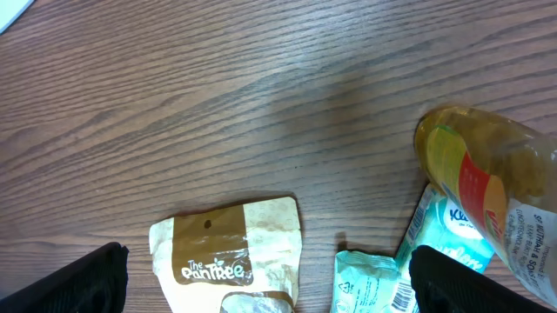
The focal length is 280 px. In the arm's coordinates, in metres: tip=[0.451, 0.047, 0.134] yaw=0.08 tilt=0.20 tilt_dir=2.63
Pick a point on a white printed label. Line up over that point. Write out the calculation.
White printed label: pixel (531, 234)
Spot straight below the gripper: (306, 146)
Gap right in the image ≈ 0.080 m
Gap up in the image ≈ 0.013 m (measured parallel to the ground, though from here the point appears below the landing spot)
Image right, in the arm's axes = (cos(yaw), sin(yaw)) = (cos(0.08), sin(0.08)) = (0.997, 0.080)
Image up, in the arm's axes = (-sin(yaw), cos(yaw)) = (-0.080, 0.997)
Move = gap right × image right + gap up × image up = 0.080 × (0.997, 0.080) + 0.013 × (-0.080, 0.997) = (0.079, 0.019) m
Goal = tip + move = (0.451, 0.047) + (0.079, 0.019) = (0.530, 0.066) m
Length of the move = √(0.079² + 0.019²) = 0.081 m
Lined up before the move (within 0.02 m)? 0.081 ≥ 0.02, so no
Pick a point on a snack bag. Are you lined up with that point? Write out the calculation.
Snack bag: pixel (227, 250)
Spot straight below the gripper: (306, 146)
Gap right in the image ≈ -0.059 m
Gap up in the image ≈ -0.084 m
Image right, in the arm's axes = (cos(yaw), sin(yaw)) = (cos(0.08), sin(0.08)) = (0.997, 0.080)
Image up, in the arm's axes = (-sin(yaw), cos(yaw)) = (-0.080, 0.997)
Move = gap right × image right + gap up × image up = -0.059 × (0.997, 0.080) + (-0.084) × (-0.080, 0.997) = (-0.052, -0.088) m
Goal = tip + move = (0.451, 0.047) + (-0.052, -0.088) = (0.399, -0.041) m
Length of the move = √((-0.052)² + (-0.088)²) = 0.102 m
Lined up (within 0.02 m)? 0.102 ≥ 0.02, so no
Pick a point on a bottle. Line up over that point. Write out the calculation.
Bottle: pixel (488, 159)
Spot straight below the gripper: (306, 146)
Gap right in the image ≈ 0.082 m
Gap up in the image ≈ 0.026 m (measured parallel to the ground, though from here the point appears below the landing spot)
Image right, in the arm's axes = (cos(yaw), sin(yaw)) = (cos(0.08), sin(0.08)) = (0.997, 0.080)
Image up, in the arm's axes = (-sin(yaw), cos(yaw)) = (-0.080, 0.997)
Move = gap right × image right + gap up × image up = 0.082 × (0.997, 0.080) + 0.026 × (-0.080, 0.997) = (0.080, 0.032) m
Goal = tip + move = (0.451, 0.047) + (0.080, 0.032) = (0.531, 0.079) m
Length of the move = √(0.080² + 0.032²) = 0.086 m
Lined up before the move (within 0.02 m)? 0.086 ≥ 0.02, so no
